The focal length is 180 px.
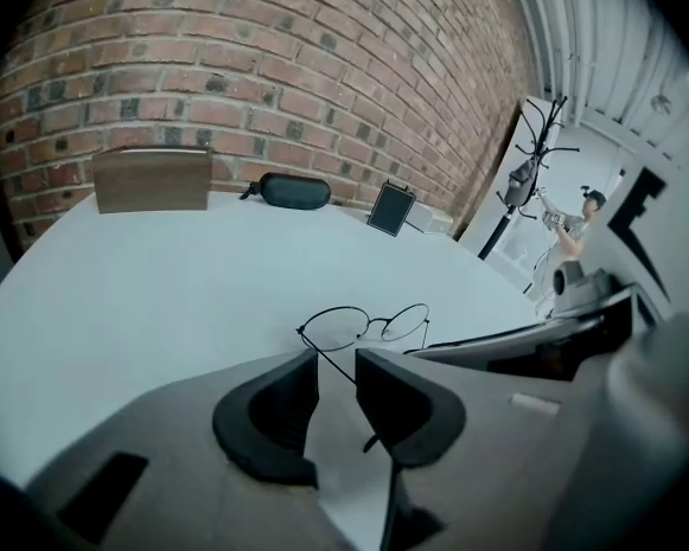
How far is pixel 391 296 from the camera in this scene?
0.245 meters

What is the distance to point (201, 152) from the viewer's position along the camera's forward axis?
0.194 m

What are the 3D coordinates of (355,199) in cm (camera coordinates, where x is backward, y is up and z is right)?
(-56.5, 25.3, 3.7)

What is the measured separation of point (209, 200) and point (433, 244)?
61.9 cm

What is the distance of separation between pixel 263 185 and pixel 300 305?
0.272m

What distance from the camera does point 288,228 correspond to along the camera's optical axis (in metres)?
0.299

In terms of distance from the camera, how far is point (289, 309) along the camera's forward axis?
16.9 centimetres

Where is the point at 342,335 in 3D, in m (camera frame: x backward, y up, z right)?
(-0.168, -0.058, -0.002)

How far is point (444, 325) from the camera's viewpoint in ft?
0.769

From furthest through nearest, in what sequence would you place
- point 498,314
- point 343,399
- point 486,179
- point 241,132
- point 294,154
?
1. point 486,179
2. point 294,154
3. point 498,314
4. point 241,132
5. point 343,399

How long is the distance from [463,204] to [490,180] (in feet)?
1.409

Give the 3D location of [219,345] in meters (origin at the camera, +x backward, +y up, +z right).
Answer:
(-0.117, -0.055, -0.095)

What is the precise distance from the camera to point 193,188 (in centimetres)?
21.4

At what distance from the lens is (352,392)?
12.7 centimetres

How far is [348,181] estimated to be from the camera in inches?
19.89

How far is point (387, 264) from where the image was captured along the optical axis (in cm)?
31.7

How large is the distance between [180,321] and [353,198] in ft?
1.835

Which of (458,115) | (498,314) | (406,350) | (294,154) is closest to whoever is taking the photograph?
(406,350)

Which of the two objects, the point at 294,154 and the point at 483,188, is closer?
the point at 294,154

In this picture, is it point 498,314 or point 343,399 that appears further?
point 498,314

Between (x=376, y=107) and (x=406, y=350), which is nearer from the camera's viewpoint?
(x=406, y=350)

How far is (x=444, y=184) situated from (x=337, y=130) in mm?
670

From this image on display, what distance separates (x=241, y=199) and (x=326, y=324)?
0.326 m
